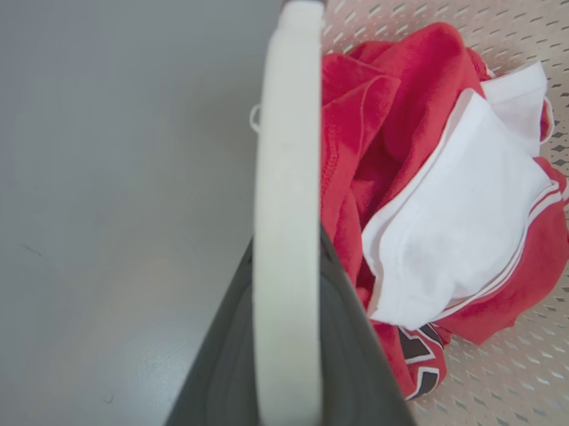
Report the depth value at pixel x=393, y=251.
Answer:
I'd estimate 5.0 inches.
Is pixel x=568, y=33 nearer the camera than pixel x=515, y=155, or is it the reverse?
Answer:
I'd say pixel x=515, y=155.
What's the camera depth reading for pixel x=409, y=208?
Answer:
4.8 inches from the camera.
Find the depth of pixel x=44, y=151.
Answer:
7.3 inches from the camera.
Depth estimate for pixel x=169, y=151, please.
Answer:
It's about 8.2 inches away.
